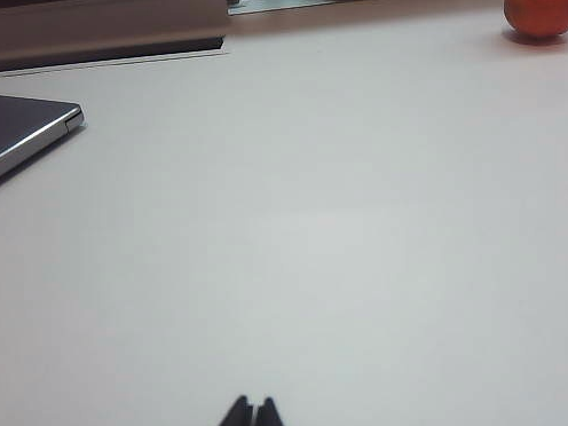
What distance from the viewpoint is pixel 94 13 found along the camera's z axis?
0.729m

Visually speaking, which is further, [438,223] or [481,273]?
[438,223]

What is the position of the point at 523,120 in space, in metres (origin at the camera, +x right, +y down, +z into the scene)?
(0.194, -0.075, 0.417)

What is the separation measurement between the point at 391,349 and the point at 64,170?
0.323 meters

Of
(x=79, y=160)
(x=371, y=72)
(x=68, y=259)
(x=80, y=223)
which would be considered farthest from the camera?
(x=371, y=72)

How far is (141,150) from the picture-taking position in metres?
0.460

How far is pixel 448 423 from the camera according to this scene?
0.714ft

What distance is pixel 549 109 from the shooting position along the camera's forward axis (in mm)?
426

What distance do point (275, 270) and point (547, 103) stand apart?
291 millimetres

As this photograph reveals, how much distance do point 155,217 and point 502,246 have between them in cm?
23.1

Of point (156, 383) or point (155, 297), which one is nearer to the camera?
point (156, 383)

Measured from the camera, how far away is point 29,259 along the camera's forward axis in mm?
350

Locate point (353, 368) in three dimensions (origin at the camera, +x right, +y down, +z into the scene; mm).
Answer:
(33, 74, 246)

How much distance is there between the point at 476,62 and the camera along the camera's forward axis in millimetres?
525

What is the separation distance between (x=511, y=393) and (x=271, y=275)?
0.141 metres

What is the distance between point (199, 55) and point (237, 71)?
0.086m

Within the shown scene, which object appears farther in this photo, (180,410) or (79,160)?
(79,160)

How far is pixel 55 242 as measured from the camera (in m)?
0.363

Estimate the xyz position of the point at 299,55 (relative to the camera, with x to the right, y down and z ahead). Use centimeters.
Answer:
(1.8, -18.2, 60.5)

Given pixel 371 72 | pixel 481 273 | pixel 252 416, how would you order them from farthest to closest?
pixel 371 72 → pixel 481 273 → pixel 252 416

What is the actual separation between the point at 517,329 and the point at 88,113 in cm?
45.4

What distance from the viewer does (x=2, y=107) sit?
522mm

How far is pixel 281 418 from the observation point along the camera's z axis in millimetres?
228
